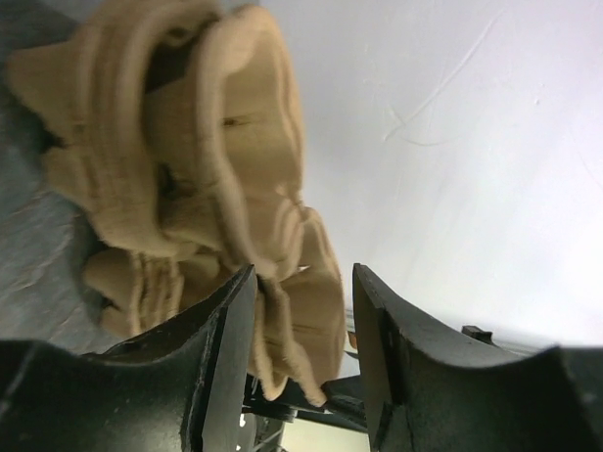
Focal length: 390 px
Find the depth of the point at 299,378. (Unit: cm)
20.4 cm
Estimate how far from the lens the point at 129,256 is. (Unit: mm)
195 mm
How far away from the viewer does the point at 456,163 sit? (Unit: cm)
56.9 cm
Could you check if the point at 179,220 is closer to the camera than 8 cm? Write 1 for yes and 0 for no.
0
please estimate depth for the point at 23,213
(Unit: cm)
16.4 cm
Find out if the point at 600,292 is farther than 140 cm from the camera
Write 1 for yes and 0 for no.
0
